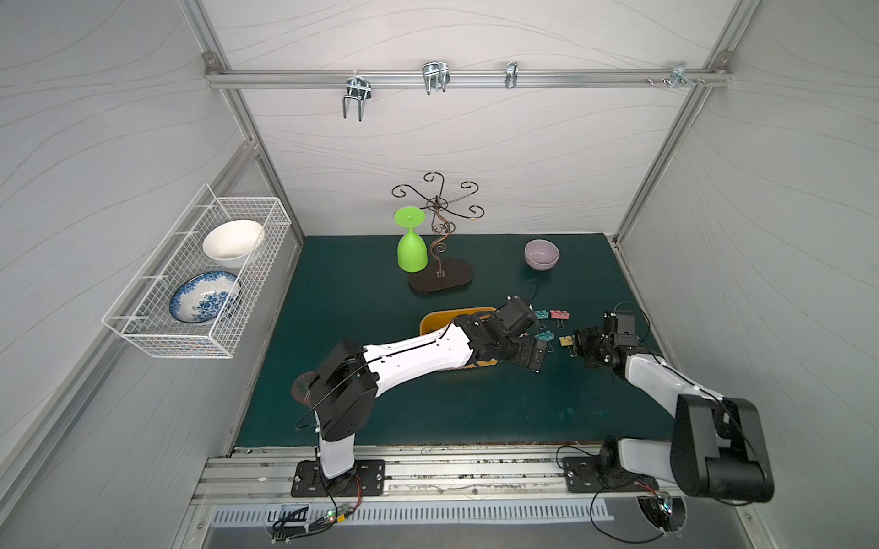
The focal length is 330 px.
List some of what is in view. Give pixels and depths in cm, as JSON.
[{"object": "green plastic goblet", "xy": [412, 255], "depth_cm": 88.5}, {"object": "pink binder clip", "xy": [560, 316], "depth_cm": 100.7}, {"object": "bronze wire cup stand", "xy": [441, 274], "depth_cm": 110.9}, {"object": "lilac small bowl", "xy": [540, 255], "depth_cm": 116.6}, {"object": "round black controller board", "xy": [669, 513], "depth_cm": 72.3}]
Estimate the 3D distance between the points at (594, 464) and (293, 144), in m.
1.15
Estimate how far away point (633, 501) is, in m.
0.72
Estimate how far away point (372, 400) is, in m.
0.44
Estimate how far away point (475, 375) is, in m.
0.92
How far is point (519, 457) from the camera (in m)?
0.79
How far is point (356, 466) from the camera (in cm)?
64.5
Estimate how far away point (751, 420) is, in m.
0.44
